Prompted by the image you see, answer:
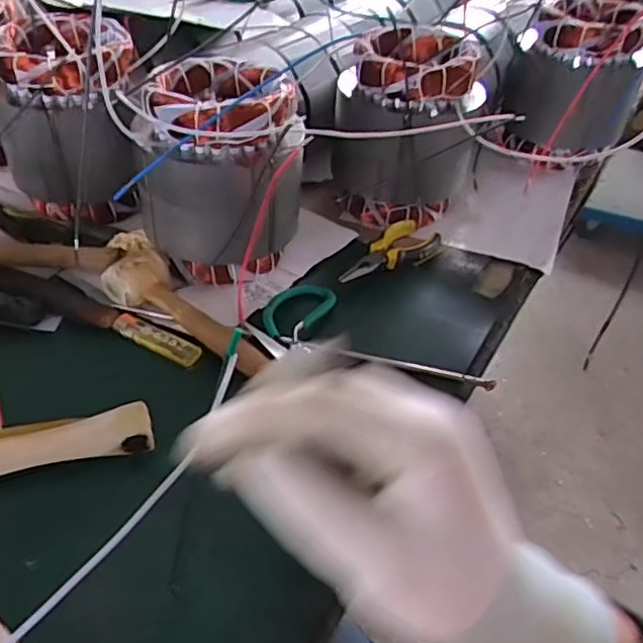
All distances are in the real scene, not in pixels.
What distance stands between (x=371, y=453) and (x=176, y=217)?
0.421 metres

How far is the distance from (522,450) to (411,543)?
59.07 inches

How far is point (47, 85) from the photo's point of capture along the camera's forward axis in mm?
562

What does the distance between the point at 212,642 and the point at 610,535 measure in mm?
1239

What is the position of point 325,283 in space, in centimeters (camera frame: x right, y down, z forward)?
(0.3, -3.8, 62.4)

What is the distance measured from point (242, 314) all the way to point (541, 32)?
1.770 ft

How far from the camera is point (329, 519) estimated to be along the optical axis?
207mm

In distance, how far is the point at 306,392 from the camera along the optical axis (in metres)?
0.203

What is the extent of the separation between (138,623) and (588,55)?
30.96 inches

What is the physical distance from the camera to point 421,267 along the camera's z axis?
2.235 ft

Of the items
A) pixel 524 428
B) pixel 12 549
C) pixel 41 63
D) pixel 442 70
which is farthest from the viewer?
pixel 524 428

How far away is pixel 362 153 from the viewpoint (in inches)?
27.20

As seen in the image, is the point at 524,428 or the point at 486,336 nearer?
the point at 486,336

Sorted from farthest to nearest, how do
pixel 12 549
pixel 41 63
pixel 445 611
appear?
pixel 41 63 > pixel 12 549 > pixel 445 611

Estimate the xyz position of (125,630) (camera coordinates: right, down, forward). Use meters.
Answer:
(-0.120, 0.190, 0.361)

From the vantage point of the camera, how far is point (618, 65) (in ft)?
2.517

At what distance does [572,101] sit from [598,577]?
1048 mm

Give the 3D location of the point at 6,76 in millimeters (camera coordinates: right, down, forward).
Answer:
(-302, -235, 575)

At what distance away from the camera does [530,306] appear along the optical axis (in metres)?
2.147

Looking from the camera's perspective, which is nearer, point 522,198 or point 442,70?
point 442,70

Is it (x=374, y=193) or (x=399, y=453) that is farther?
(x=374, y=193)

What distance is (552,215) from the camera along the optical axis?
2.517 ft

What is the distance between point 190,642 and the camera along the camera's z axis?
0.361 m
